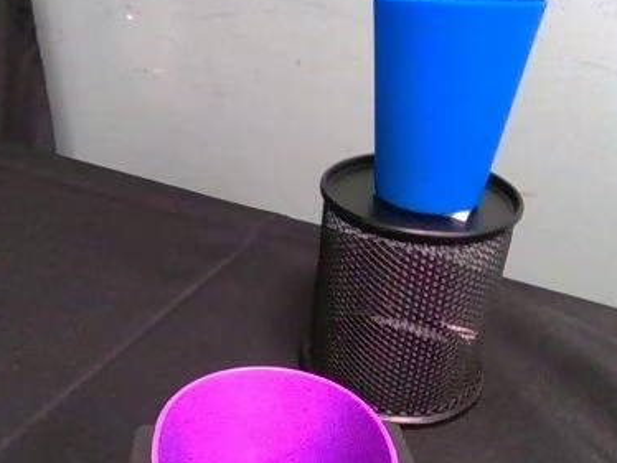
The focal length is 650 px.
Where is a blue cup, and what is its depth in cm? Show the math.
Location: (454, 48)
Endpoints: (375, 100), (512, 100)
Size in pixels = 512 - 375 = 137 px
Real size ≈ 5.0 cm
Depth = focal length × real size / size in pixels = 650 × 5.0 / 137 = 23.7 cm
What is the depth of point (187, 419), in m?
0.16
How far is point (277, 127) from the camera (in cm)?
77.1
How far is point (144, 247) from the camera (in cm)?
43.1
